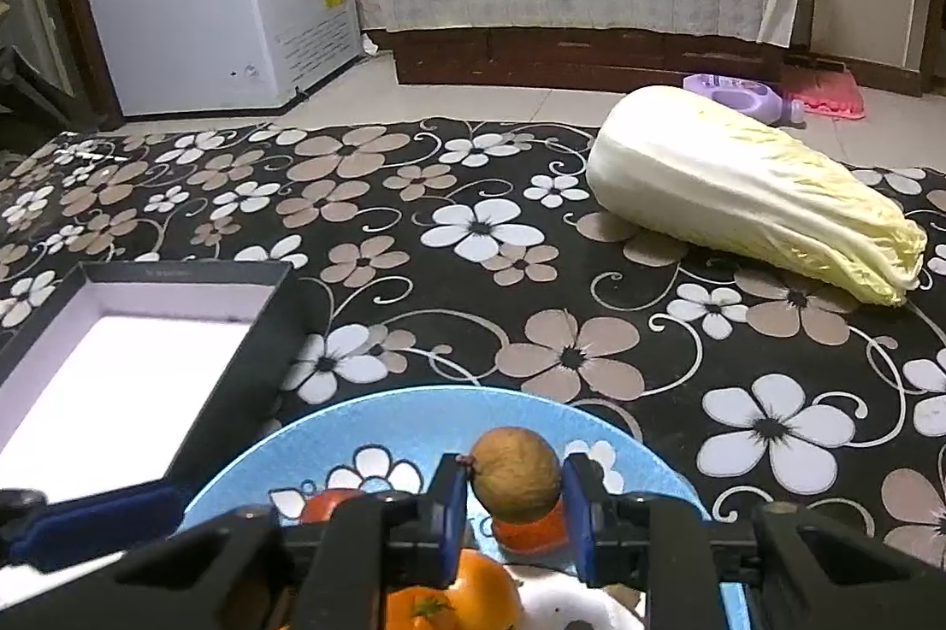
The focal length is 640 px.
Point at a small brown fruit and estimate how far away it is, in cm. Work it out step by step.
Location: (516, 473)
Edges: (514, 427), (514, 522)
Apparent size = 522 - 427 = 95 px
Real size ≈ 2.0 cm
Distance = focal length · real size / apparent size = 640 · 2.0 / 95 = 13.5 cm
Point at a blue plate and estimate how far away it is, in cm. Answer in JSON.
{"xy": [373, 443], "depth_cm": 25.1}
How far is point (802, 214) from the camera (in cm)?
30.9
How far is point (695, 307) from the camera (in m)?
0.329
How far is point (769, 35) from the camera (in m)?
1.433
